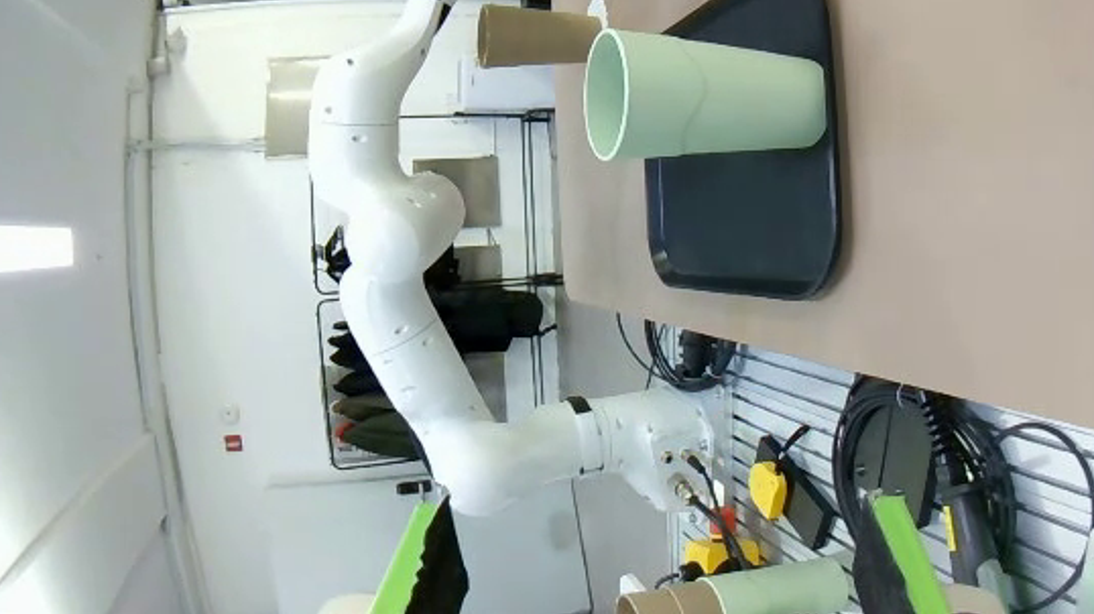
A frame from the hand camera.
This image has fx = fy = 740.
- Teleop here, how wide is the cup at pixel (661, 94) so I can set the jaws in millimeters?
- 72 mm
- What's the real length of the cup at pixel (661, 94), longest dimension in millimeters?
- 170 mm
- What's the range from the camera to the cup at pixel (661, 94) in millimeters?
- 439 mm
